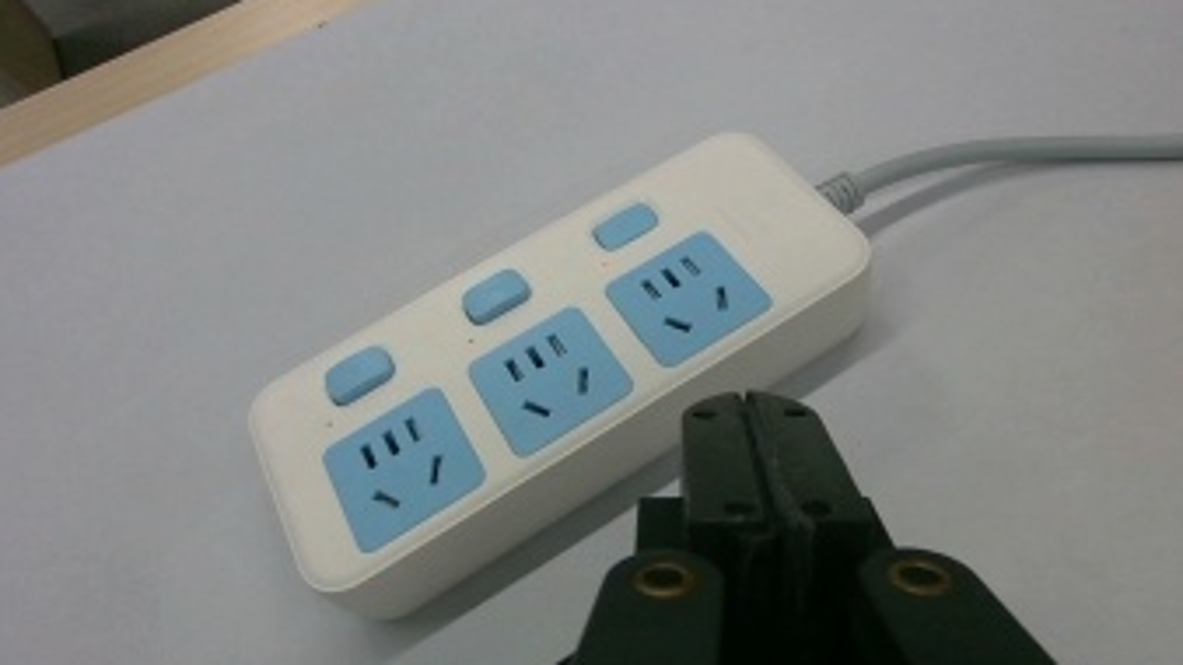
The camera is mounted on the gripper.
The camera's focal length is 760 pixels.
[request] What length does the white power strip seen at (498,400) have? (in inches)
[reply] It's about 6.4 inches long.
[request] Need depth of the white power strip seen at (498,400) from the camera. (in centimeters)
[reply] The camera is 19.2 centimeters from the white power strip seen at (498,400).
